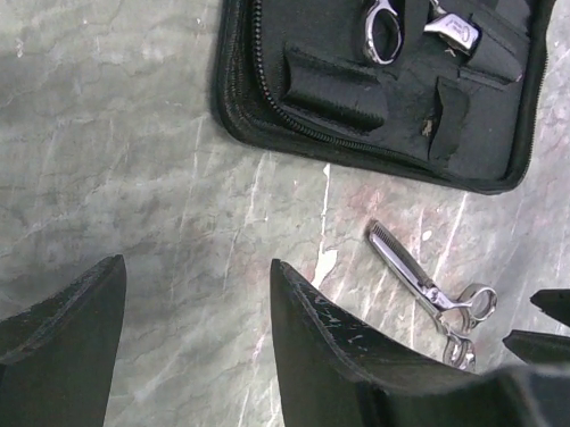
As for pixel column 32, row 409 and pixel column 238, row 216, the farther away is pixel column 238, row 216.
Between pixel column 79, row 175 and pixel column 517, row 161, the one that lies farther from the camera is pixel column 517, row 161.
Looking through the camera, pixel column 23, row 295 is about 13.1 centimetres away.
